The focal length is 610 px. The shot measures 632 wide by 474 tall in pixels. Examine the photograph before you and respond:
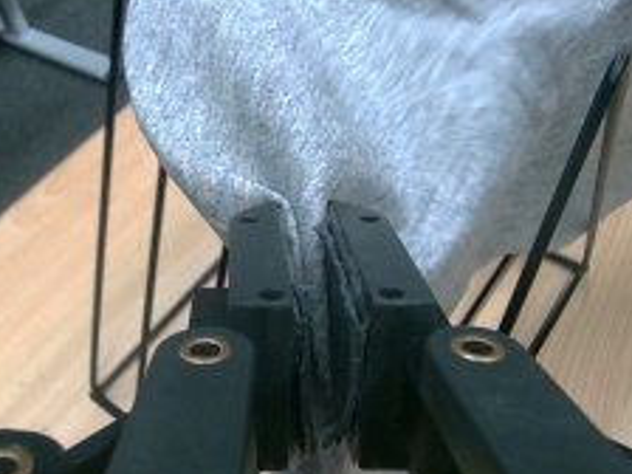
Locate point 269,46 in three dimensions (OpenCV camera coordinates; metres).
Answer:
(-0.009, -0.036, 0.118)

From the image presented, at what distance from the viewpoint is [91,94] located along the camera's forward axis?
1493 mm

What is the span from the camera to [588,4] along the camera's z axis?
0.473 ft

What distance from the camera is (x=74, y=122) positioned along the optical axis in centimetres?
143.1

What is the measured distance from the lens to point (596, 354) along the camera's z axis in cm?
28.8

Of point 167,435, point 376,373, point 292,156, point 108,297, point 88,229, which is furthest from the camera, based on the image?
point 88,229

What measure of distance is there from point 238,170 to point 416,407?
5.3 cm

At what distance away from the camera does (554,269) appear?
0.319 m

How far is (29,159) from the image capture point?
1359 millimetres

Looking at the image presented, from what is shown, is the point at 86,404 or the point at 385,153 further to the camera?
the point at 86,404

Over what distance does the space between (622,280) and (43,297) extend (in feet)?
0.977

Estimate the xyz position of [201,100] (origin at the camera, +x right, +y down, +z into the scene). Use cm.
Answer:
(-2.1, -2.5, 11.4)

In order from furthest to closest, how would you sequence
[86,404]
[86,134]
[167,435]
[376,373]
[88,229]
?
[86,134] > [88,229] > [86,404] > [376,373] > [167,435]

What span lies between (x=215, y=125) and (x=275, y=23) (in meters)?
0.026

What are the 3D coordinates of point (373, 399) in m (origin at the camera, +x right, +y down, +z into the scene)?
(0.008, 0.022, 0.084)

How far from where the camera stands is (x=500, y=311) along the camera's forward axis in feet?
0.993

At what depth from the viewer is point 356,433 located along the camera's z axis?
0.283 feet

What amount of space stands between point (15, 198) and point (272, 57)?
52.54 inches

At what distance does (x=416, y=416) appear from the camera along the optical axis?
8.1 cm

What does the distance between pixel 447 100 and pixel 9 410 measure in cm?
25.6

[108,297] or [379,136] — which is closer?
[379,136]

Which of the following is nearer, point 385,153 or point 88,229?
point 385,153
